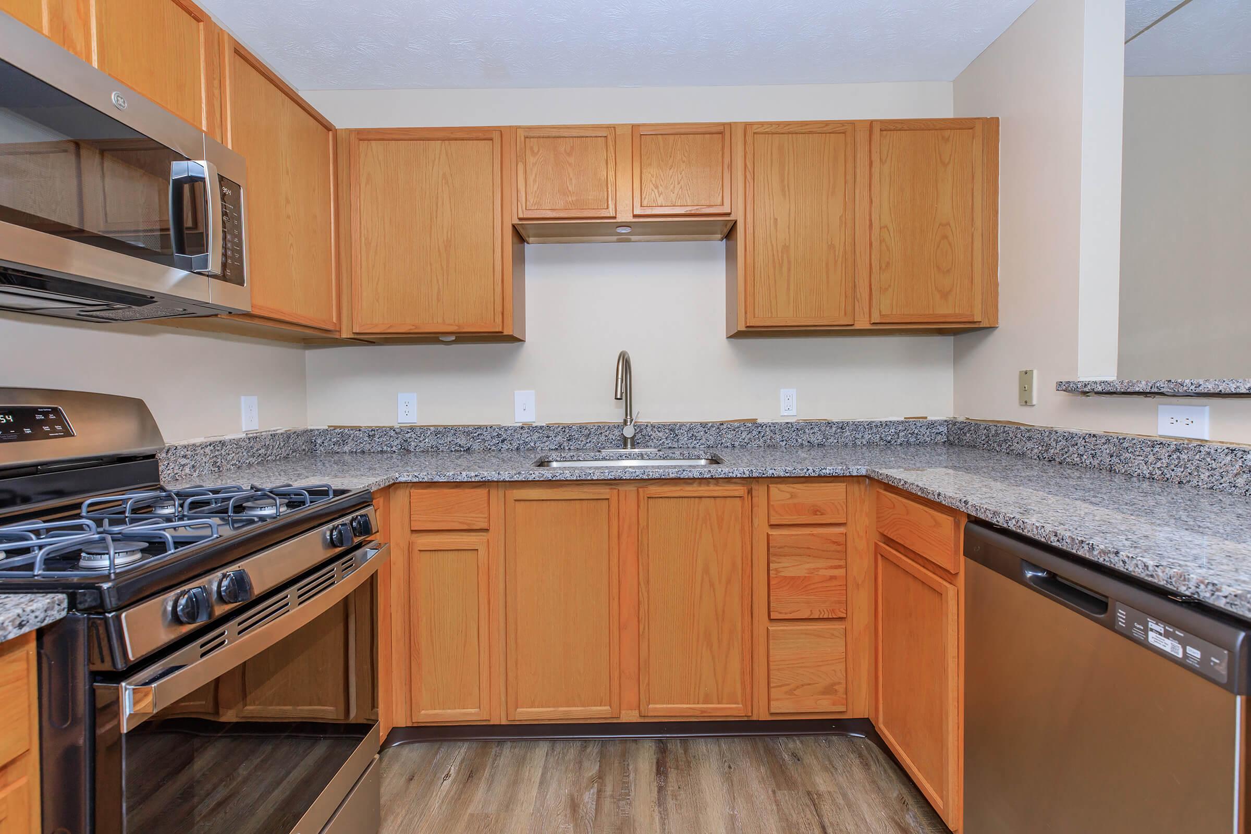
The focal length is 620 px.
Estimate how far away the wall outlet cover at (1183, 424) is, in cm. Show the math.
Opposite edges: (1157, 421), (1209, 422)
True span ≈ 12.0 cm
Span in pixels = √((1209 - 1157)² + (422 - 421)²) = 52 px
Depth = focal length × true span / span in pixels = 620 × 12.0 / 52 = 143.1 cm
